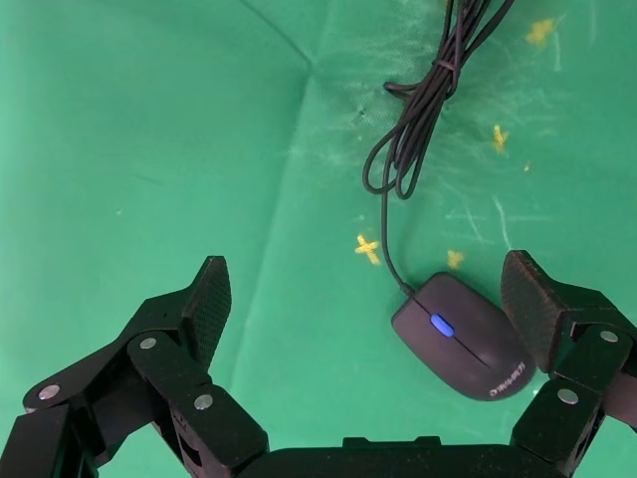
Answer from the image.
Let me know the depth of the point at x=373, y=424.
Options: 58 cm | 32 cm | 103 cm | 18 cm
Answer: 32 cm
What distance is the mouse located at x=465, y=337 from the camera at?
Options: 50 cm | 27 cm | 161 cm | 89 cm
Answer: 27 cm
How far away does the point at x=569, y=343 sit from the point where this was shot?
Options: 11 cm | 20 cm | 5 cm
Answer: 11 cm
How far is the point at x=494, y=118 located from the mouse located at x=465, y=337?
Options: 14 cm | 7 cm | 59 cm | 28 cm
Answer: 14 cm
